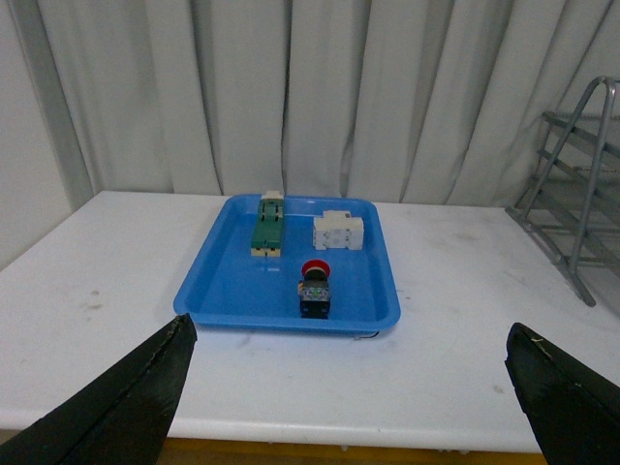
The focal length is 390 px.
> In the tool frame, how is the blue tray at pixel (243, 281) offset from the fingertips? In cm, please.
9.8cm left, 24.4cm down, 34.9cm forward
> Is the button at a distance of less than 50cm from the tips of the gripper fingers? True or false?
True
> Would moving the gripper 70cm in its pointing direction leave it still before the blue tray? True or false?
False
